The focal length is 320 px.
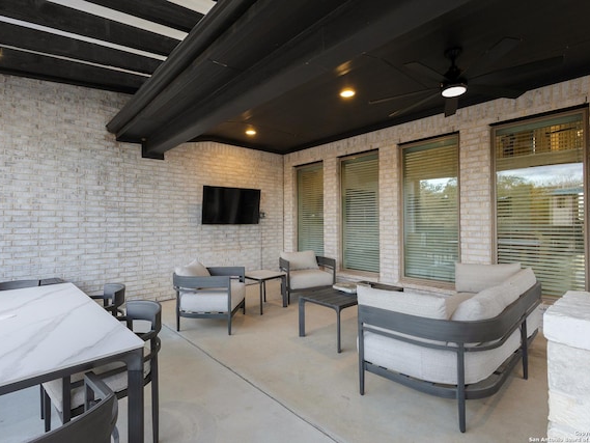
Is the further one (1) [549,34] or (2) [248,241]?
(2) [248,241]

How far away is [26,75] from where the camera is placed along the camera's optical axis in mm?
4204

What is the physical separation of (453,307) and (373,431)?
1.50 meters

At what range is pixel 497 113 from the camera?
4.42 m

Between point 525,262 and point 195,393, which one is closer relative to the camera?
point 195,393

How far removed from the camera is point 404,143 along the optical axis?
5507mm

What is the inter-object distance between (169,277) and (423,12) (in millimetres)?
5256

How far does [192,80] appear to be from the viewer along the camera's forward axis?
3.15 meters

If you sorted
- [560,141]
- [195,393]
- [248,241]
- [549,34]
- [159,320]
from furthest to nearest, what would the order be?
1. [248,241]
2. [560,141]
3. [549,34]
4. [195,393]
5. [159,320]

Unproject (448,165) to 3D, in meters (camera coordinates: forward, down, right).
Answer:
(5.05, -0.88, 2.41)

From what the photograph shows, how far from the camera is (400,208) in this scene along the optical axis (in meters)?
5.52

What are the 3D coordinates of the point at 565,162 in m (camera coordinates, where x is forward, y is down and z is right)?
(4.00, -0.73, 3.33)

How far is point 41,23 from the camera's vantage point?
299 centimetres

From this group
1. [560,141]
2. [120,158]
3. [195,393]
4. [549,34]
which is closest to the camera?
[195,393]

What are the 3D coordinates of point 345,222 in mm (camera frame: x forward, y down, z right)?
(6557, 22, 1038)

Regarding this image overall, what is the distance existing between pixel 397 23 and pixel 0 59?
182 inches

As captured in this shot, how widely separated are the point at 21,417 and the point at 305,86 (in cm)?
420

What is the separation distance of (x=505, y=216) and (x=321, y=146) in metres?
3.66

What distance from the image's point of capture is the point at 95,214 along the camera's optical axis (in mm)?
4791

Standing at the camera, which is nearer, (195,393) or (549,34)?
(195,393)

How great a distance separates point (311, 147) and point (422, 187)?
266cm

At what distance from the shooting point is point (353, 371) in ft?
9.58

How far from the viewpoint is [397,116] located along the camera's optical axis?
5302 millimetres
